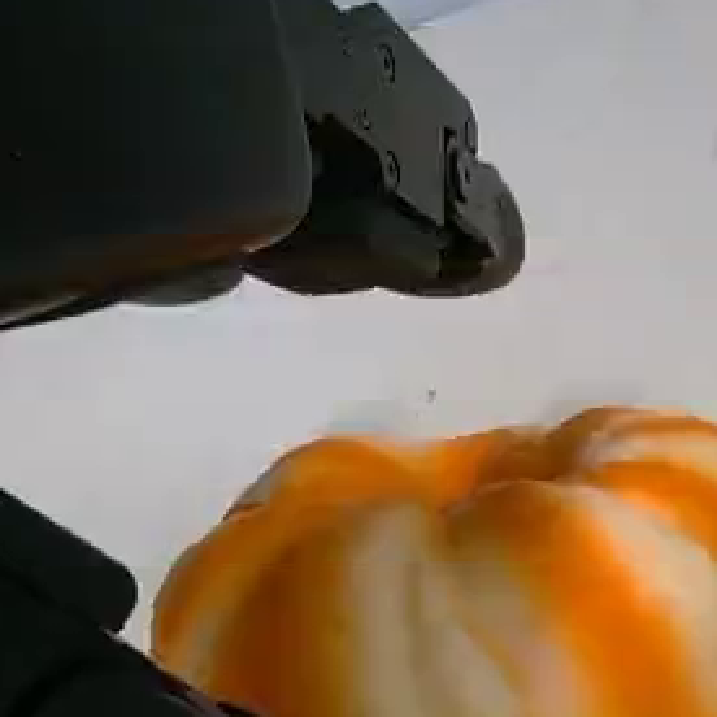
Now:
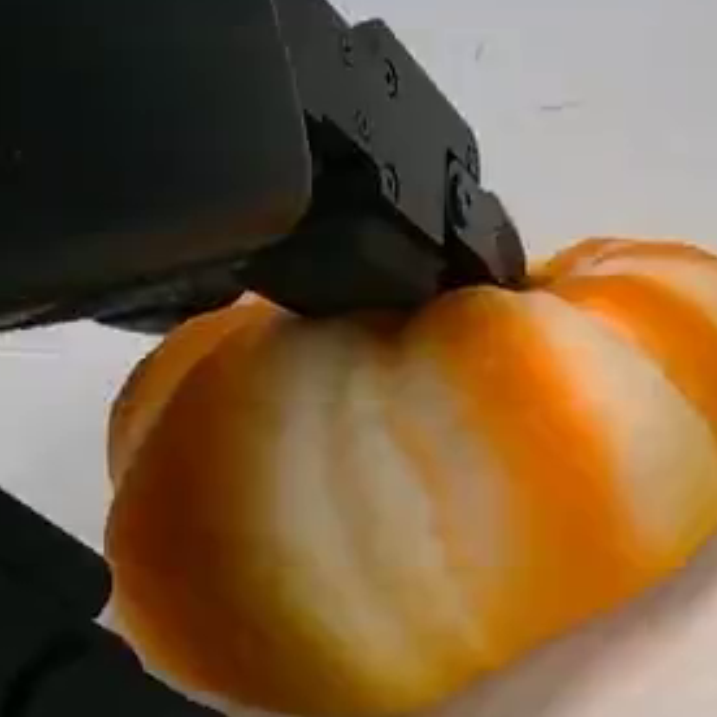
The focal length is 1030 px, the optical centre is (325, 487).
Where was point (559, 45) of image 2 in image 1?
[540, 205]
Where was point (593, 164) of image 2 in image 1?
[591, 325]
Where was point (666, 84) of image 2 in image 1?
[649, 245]
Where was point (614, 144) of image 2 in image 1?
[608, 304]
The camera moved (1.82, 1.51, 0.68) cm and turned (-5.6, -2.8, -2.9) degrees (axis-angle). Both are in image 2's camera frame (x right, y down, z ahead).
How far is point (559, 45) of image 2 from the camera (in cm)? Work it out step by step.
In image 1: (540, 205)
Lens distortion: small
With the camera's turn undone = (540, 205) rotated by (5.6, 2.8, 2.9) degrees = (618, 103)
Shift in x = 618 - 559 = 59 px
Pixels from centre = 618 - 325 = 293 px
Depth = (focal length * move right - pixels from centre * move ahead) / shift = (1030 * 1.82 - 293 * 0.68) / 59 = (1874.6 - 199.24) / 59 = 1675.36 / 59 = 28.4 cm
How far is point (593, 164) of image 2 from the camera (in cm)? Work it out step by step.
In image 1: (591, 325)
Lens distortion: small
With the camera's turn undone = (591, 325) rotated by (5.6, 2.8, 2.9) degrees = (662, 232)
Shift in x = 662 - 593 = 69 px
Pixels from centre = 662 - 325 = 337 px
Depth = (focal length * move right - pixels from centre * move ahead) / shift = (1030 * 1.82 - 337 * 0.68) / 69 = (1874.6 - 229.16) / 69 = 1645.44 / 69 = 23.8 cm
